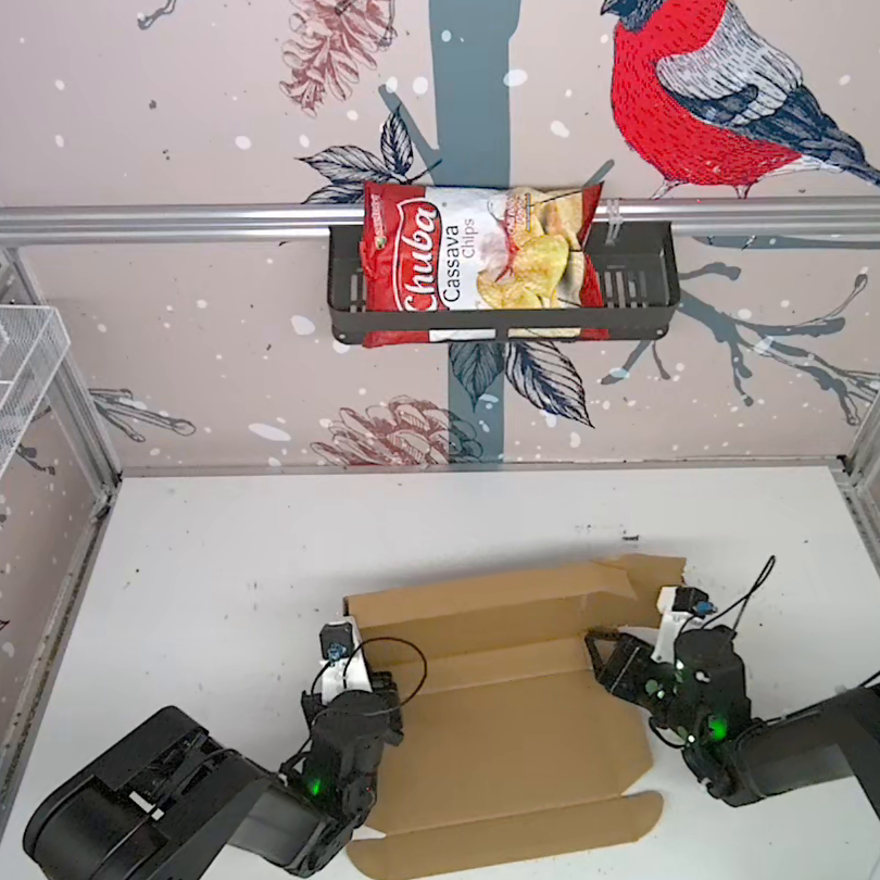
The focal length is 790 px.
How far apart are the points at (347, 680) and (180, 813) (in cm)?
31.3
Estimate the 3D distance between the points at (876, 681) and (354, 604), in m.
0.50
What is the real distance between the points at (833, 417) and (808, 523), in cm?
17.6
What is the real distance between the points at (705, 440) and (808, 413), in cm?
15.5
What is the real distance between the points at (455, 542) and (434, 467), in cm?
18.2
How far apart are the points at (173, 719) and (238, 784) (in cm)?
8.0
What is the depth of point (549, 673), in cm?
96.4
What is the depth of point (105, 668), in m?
1.02
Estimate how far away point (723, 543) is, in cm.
113.5
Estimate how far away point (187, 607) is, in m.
1.07
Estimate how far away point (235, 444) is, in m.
1.25
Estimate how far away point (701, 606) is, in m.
0.87
